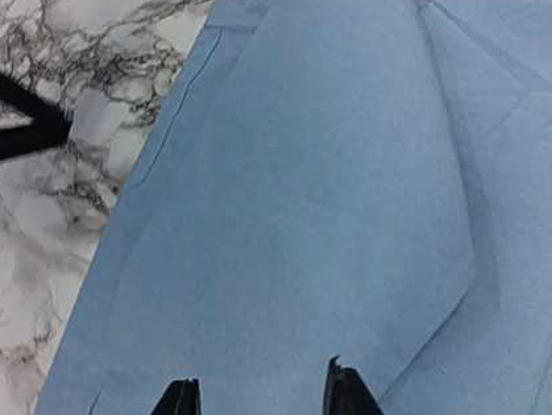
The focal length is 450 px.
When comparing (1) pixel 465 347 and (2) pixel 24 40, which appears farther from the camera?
(2) pixel 24 40

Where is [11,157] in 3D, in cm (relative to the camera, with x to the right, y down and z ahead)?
(-12.7, -2.2, 19.2)

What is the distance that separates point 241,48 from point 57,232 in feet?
0.575

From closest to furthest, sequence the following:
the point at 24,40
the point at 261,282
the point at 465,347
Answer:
1. the point at 465,347
2. the point at 261,282
3. the point at 24,40

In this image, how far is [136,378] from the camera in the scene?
23.4 centimetres

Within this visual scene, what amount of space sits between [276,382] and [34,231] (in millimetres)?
200

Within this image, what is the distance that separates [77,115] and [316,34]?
0.185m

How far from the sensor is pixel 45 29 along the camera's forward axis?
1.168 feet

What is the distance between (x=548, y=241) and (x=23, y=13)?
48.0 cm

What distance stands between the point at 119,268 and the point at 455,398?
0.647ft

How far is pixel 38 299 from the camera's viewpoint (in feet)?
0.904

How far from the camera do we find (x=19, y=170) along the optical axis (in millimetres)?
314

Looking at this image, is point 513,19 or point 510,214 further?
point 513,19

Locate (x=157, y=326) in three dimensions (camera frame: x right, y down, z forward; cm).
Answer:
(-6.3, 6.5, 23.5)

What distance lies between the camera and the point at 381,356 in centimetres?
20.5

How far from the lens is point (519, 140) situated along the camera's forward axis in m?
0.215

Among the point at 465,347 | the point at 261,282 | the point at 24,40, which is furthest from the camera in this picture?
the point at 24,40

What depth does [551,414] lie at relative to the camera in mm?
175

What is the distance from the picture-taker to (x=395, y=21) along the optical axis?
0.239 m

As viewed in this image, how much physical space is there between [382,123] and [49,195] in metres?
0.231

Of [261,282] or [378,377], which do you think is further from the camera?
[261,282]

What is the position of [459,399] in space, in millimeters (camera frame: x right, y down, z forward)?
(87, 92, 192)

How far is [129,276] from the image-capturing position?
0.248m
